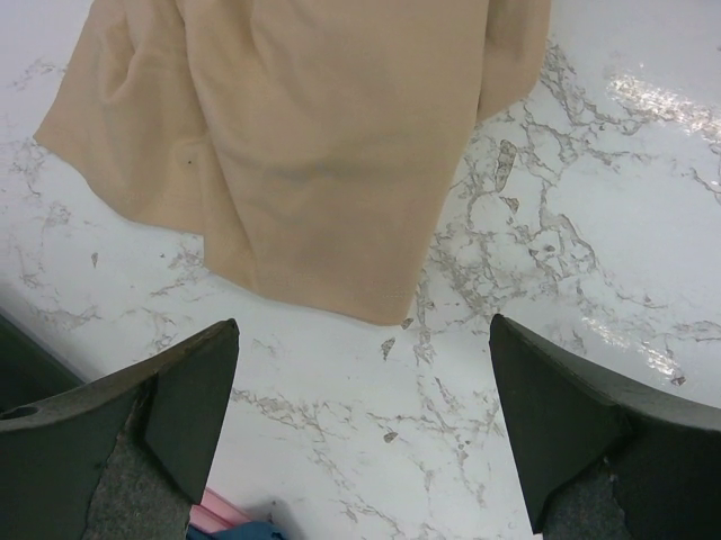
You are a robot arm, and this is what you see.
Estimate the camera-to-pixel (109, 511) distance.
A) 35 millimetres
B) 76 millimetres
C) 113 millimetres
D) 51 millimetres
B)
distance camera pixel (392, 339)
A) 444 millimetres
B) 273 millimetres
B)
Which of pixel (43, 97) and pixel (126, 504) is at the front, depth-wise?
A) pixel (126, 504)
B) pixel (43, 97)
A)
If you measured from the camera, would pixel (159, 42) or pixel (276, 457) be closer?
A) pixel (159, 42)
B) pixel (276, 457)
A)
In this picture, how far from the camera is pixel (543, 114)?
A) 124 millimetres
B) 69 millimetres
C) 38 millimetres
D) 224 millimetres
D)
